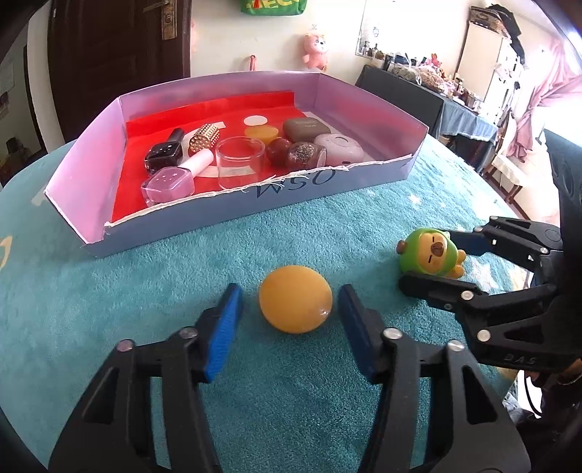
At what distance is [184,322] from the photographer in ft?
0.353

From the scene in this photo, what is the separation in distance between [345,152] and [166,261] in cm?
17.9

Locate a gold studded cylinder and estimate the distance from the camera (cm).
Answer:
[204, 137], 20.1 cm

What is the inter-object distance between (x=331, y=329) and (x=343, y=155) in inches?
6.15

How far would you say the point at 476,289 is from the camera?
0.090 meters

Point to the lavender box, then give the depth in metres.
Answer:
[255,197], 0.140 metres

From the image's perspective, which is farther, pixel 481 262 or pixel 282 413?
pixel 481 262

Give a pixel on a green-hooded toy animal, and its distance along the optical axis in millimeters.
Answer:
(431, 255), 120 millimeters

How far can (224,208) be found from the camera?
0.138 meters

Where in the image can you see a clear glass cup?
(238, 162)

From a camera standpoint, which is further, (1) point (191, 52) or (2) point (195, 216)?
(1) point (191, 52)

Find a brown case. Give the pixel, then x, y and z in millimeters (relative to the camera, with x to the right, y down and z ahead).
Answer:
(304, 129), at (17, -114, 232)

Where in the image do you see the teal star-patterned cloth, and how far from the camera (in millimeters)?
[109,291], 109 millimeters

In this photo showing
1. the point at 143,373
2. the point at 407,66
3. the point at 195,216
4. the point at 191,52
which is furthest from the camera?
the point at 407,66

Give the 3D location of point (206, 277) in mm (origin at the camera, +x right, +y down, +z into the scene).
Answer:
(-50, 27, 128)

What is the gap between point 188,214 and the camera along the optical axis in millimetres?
126

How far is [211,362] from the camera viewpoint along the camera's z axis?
6.6 cm

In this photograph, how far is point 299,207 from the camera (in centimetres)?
17.6

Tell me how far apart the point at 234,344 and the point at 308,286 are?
50 millimetres

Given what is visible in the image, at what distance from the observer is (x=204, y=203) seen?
0.121 m

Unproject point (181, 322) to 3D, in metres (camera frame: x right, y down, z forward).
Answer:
(-0.060, 0.050, 0.107)

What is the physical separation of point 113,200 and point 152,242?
0.075 m

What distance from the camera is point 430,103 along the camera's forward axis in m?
0.853
